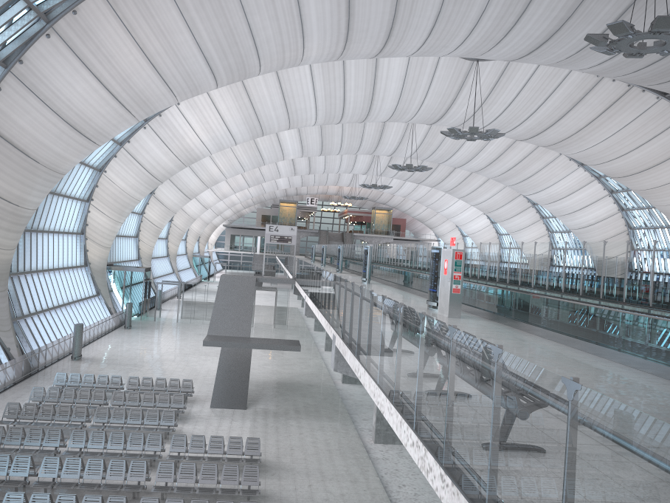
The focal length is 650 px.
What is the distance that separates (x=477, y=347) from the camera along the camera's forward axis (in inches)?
171

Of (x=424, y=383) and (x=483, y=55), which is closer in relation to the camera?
(x=424, y=383)

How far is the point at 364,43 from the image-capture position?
30.1 metres

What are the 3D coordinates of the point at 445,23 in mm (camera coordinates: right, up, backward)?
(4856, 10042, -28772)

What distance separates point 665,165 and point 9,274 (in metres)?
43.8

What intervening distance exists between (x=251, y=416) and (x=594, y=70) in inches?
985

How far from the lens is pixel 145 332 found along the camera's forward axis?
44549 mm

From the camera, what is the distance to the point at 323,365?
37.1 metres

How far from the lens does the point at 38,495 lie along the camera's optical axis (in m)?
14.0

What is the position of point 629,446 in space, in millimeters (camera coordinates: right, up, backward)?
(1119, -741, -2527)

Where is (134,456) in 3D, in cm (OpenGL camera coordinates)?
(-561, -572, -1831)

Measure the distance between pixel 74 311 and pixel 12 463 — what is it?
25.5 m

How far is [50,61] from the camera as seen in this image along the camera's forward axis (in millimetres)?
24237

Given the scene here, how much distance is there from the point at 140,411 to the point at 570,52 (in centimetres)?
2547

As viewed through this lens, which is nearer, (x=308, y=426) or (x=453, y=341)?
(x=453, y=341)

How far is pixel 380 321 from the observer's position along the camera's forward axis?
7.96 m

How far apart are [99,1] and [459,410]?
906 inches

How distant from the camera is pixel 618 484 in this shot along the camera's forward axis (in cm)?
258

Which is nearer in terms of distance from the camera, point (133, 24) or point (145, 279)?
point (133, 24)

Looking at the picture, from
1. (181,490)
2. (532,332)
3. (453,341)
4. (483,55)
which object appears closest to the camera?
(453,341)

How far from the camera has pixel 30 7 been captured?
21.3 metres

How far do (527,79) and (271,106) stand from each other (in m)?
17.2

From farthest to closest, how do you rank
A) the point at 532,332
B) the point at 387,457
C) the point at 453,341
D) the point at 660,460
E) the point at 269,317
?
the point at 269,317 → the point at 387,457 → the point at 532,332 → the point at 453,341 → the point at 660,460
